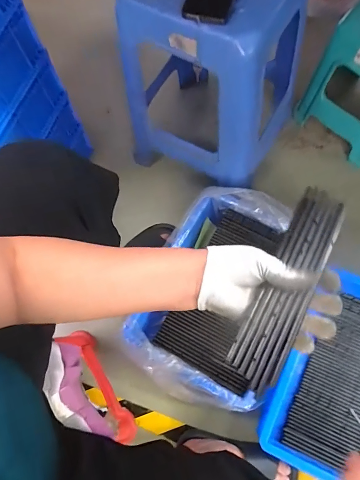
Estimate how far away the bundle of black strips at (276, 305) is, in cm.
34.9
